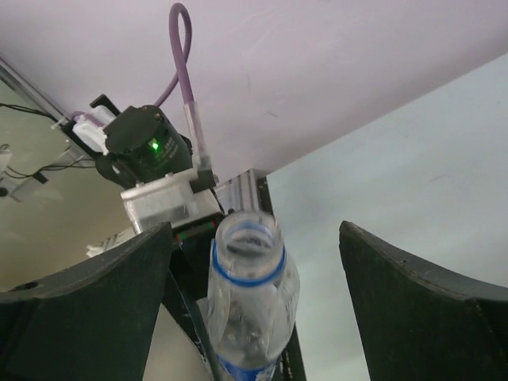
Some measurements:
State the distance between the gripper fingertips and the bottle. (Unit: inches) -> 1.0 inches
